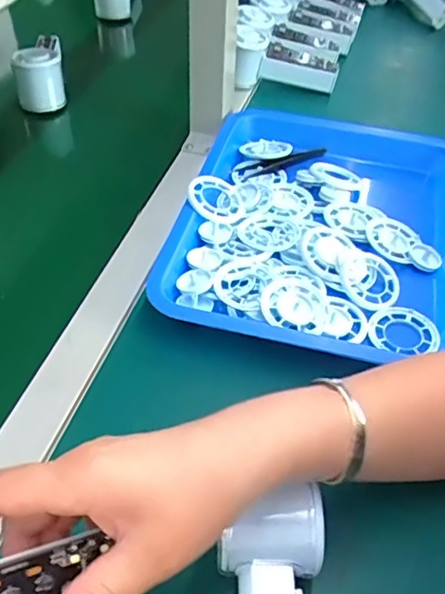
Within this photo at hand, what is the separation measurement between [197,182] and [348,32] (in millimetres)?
418

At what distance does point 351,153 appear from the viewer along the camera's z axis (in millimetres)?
664

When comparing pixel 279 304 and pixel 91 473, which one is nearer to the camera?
pixel 91 473

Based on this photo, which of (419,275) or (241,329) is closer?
(241,329)

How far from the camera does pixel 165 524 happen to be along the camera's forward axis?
0.240m

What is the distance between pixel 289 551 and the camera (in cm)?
31.9

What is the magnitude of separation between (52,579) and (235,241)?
13.88 inches

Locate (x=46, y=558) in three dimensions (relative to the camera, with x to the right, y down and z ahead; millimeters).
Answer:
(-73, 109, 237)

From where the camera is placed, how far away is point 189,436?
268 millimetres

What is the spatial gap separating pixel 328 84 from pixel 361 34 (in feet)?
0.538

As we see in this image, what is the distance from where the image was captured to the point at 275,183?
0.606 meters

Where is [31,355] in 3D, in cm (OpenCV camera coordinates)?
(-38.0, 11.6, 114.9)

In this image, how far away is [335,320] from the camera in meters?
0.484

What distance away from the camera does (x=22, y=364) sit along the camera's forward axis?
3.758 feet

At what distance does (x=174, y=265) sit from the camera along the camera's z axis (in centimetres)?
50.2

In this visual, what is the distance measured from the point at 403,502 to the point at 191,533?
0.198m

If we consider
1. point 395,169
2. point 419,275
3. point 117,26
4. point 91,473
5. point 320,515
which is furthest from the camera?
point 117,26

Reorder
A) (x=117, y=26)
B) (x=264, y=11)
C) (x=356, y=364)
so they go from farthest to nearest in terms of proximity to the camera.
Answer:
(x=117, y=26), (x=264, y=11), (x=356, y=364)

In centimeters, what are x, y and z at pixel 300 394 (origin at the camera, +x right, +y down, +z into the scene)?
(4.2, 5.3, 31.3)

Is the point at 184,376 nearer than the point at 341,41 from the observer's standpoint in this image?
Yes

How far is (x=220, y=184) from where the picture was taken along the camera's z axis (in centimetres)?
56.8

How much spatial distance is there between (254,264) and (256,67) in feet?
1.148

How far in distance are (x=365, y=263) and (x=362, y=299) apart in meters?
0.039
